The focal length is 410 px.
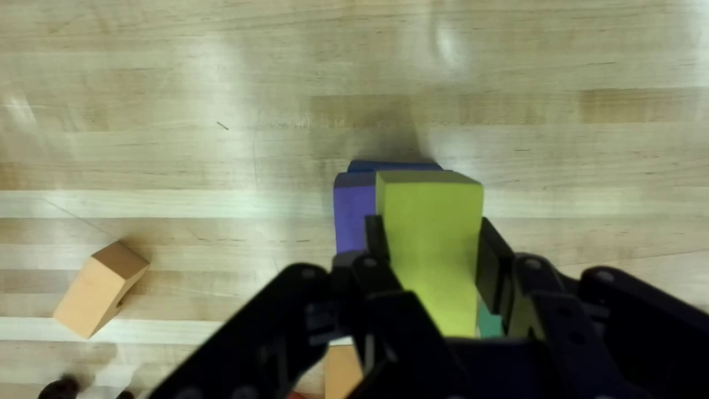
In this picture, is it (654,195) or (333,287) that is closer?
(333,287)

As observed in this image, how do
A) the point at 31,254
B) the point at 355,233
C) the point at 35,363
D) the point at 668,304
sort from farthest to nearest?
the point at 35,363
the point at 31,254
the point at 355,233
the point at 668,304

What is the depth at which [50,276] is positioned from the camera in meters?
0.40

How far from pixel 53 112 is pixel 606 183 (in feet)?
1.55

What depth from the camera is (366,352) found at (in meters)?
0.11

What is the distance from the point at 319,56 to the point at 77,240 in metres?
0.28

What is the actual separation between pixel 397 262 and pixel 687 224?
31.5cm

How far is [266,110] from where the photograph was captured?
33.7 centimetres

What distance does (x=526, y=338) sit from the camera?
0.324 ft

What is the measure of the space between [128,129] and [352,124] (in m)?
0.19

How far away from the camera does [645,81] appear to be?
0.31 metres

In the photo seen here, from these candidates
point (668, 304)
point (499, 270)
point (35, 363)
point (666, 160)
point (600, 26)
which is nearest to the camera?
point (668, 304)

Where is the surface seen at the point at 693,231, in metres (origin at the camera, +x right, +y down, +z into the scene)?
(0.282, 0.027, 0.338)

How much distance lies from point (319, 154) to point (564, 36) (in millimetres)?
210

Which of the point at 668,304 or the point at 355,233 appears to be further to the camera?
the point at 355,233

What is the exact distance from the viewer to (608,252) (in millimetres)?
348

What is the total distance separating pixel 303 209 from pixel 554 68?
23.2 centimetres

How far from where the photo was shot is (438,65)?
32.0 cm

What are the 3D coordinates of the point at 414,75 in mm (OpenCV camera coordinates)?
(48, -99, 323)

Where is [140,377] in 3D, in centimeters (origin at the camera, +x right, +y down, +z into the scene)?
(-22.0, 18.4, 41.9)

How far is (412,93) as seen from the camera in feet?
1.07

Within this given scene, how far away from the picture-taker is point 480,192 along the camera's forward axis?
0.500ft

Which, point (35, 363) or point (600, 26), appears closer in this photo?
point (600, 26)
